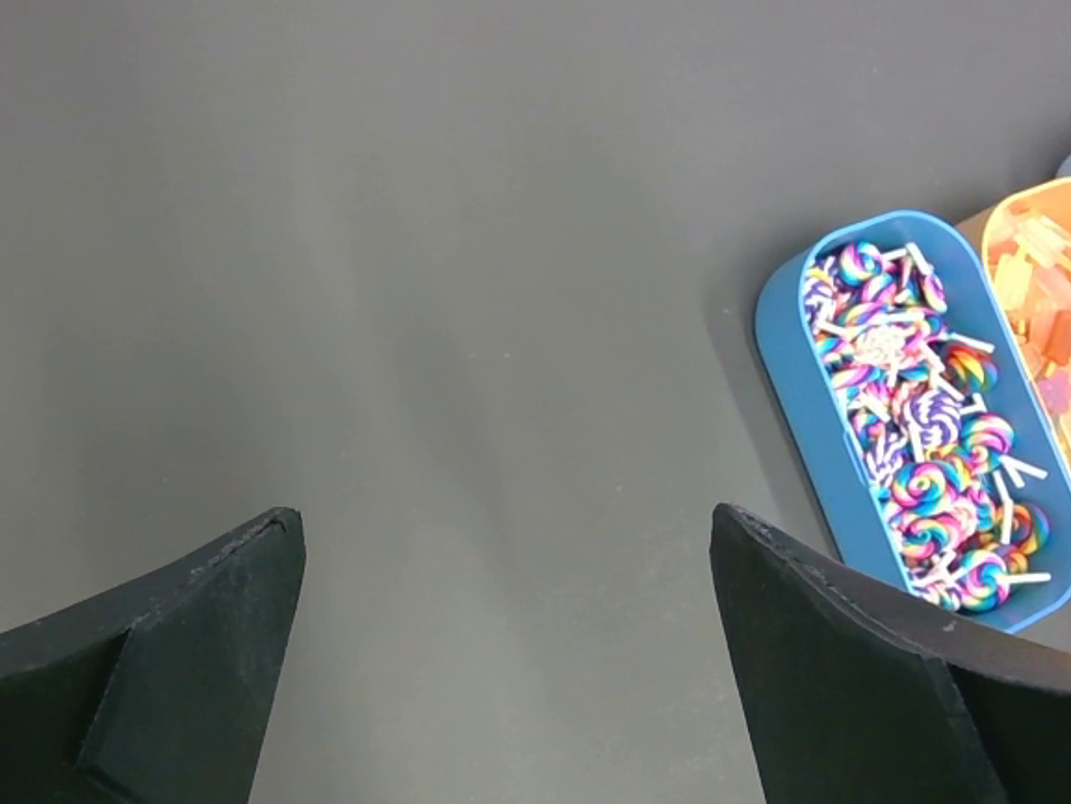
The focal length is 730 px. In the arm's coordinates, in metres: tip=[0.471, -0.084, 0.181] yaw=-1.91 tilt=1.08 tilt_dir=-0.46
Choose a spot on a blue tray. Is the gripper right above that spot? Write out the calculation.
Blue tray: pixel (817, 422)
Where the gripper would land: (426, 552)
Offset right in the picture: about 0.169 m
Offset up in the picture: about 0.056 m
Picture right, in the arm's axes = (cos(yaw), sin(yaw)) = (cos(-1.91), sin(-1.91)) = (-0.333, -0.943)
Picture up, in the arm's axes = (-sin(yaw), cos(yaw)) = (0.943, -0.333)
Move = offset right * picture right + offset up * picture up = 0.169 * (-0.333, -0.943) + 0.056 * (0.943, -0.333) = (-0.003, -0.178) m
Goal = tip + move = (0.471, -0.084) + (-0.003, -0.178) = (0.468, -0.262) m
Length of the move = sqrt((-0.003)^2 + (-0.178)^2) = 0.178 m
Lined up (within 0.02 m)? 0.178 >= 0.02, so no
